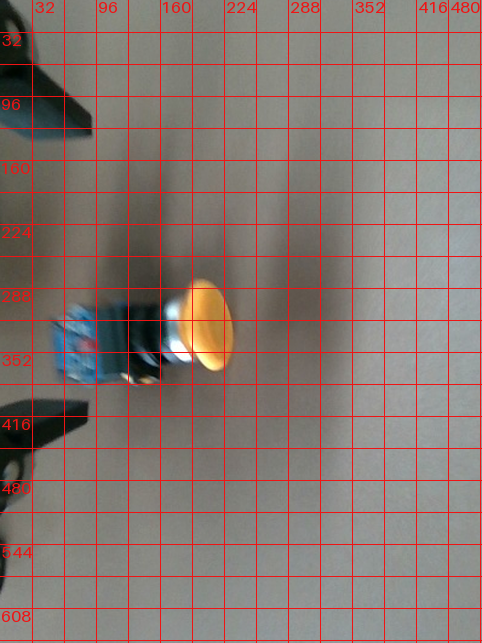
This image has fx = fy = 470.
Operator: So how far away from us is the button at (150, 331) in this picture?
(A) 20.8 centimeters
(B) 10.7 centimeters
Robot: A
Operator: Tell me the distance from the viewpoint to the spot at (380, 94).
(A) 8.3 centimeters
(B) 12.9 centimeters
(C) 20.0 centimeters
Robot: C
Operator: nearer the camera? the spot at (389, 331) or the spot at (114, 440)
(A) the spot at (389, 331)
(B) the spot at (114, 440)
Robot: A
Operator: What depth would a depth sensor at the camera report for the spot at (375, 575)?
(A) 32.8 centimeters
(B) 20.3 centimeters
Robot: B
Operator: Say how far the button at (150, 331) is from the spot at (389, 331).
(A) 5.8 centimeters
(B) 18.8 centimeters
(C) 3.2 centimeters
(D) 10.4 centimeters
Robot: D
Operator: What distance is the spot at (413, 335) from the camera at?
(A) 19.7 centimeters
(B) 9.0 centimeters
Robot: A
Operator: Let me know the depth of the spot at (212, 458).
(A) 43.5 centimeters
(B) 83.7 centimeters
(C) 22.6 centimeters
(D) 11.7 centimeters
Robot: C
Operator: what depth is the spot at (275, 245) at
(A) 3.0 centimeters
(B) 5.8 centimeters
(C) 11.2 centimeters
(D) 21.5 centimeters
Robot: D
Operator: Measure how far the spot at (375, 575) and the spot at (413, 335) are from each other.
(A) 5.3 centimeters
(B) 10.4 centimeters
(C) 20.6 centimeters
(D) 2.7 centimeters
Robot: B
